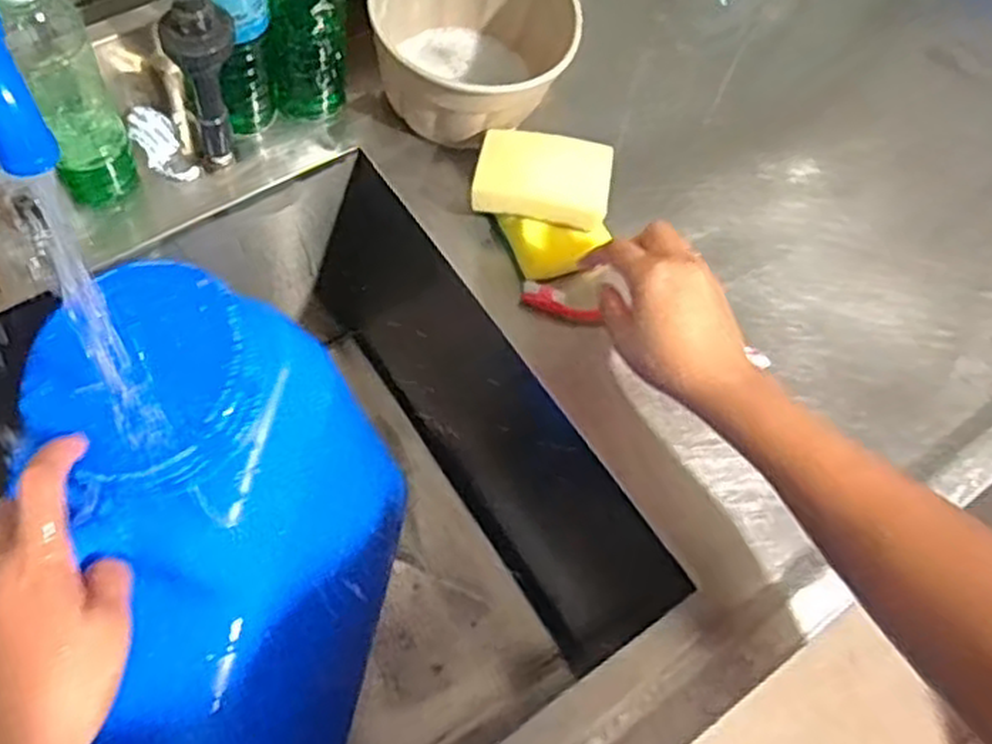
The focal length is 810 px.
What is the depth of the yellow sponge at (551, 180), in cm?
64.0
